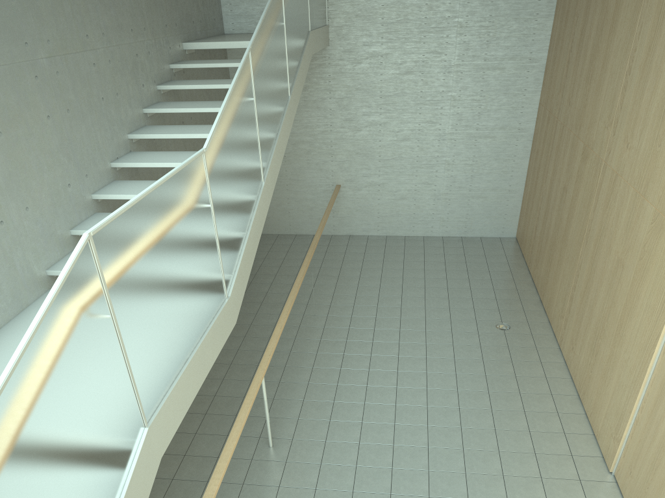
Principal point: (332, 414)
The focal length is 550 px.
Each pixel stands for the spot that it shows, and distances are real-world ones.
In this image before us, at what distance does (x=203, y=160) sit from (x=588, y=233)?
162 inches

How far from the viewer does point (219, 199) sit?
3790 millimetres

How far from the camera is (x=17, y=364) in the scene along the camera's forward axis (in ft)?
6.11

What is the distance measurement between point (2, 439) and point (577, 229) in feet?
20.0

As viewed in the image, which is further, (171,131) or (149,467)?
(171,131)

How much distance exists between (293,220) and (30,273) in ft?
20.4

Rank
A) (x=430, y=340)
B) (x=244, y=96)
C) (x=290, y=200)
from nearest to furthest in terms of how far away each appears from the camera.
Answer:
(x=244, y=96) → (x=430, y=340) → (x=290, y=200)

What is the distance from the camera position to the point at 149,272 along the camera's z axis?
280 centimetres

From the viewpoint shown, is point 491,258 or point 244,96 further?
point 491,258

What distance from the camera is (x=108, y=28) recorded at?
16.8 feet

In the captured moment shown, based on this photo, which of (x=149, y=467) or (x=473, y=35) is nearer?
(x=149, y=467)

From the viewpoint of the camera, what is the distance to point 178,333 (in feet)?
10.5

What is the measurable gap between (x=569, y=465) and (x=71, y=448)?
417 centimetres

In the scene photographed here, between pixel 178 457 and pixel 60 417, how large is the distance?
3075mm

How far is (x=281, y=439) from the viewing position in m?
5.32

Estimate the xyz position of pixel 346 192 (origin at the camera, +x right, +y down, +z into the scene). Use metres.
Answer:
(0.24, -3.76, 9.35)

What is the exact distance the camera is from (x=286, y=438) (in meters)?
5.34

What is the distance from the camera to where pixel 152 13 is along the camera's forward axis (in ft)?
19.5

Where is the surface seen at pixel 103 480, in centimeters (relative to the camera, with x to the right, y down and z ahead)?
(-102, 30, 247)

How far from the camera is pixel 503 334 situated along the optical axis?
22.4 feet

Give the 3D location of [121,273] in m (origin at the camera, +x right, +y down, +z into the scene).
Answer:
(-0.97, -0.65, 2.53)

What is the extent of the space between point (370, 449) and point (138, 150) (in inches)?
156

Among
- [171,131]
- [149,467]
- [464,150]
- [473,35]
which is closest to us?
[149,467]
